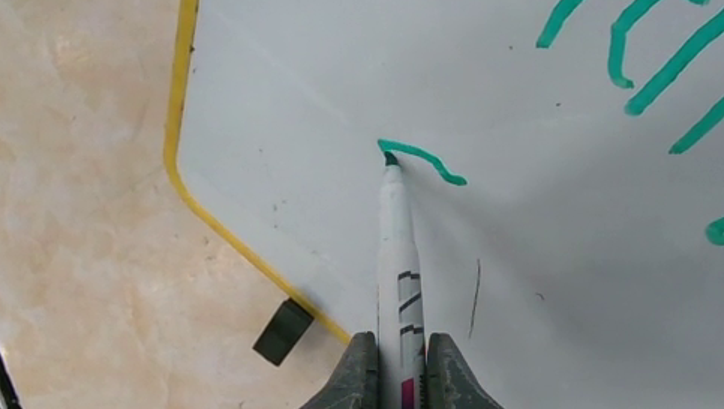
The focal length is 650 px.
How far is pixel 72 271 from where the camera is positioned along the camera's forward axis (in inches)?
11.47

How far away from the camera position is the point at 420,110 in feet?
0.53

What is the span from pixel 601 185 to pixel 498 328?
6.5 centimetres

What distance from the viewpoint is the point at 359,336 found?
0.429ft

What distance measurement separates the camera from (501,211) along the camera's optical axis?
0.16 metres

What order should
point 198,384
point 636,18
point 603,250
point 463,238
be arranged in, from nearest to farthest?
point 636,18
point 603,250
point 463,238
point 198,384

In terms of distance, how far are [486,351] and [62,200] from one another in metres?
0.20

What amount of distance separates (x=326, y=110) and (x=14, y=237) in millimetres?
186

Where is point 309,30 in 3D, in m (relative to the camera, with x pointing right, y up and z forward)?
(-0.013, 0.043, 0.168)

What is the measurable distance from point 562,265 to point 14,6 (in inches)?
10.31

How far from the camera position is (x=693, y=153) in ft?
0.41

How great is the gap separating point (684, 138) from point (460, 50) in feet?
0.17

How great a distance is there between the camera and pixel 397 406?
0.343 feet

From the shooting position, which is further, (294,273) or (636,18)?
(294,273)

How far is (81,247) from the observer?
0.955 ft

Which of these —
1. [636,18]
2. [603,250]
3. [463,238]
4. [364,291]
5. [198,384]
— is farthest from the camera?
[198,384]

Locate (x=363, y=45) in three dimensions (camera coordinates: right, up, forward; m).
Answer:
(0.001, 0.038, 0.161)

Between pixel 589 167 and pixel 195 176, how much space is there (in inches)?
5.93

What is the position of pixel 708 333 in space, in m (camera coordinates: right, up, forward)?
(0.083, -0.031, 0.145)

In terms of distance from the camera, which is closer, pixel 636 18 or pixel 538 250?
pixel 636 18

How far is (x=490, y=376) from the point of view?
0.674 feet

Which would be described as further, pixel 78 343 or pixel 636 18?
pixel 78 343

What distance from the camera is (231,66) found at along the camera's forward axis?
19.5 cm
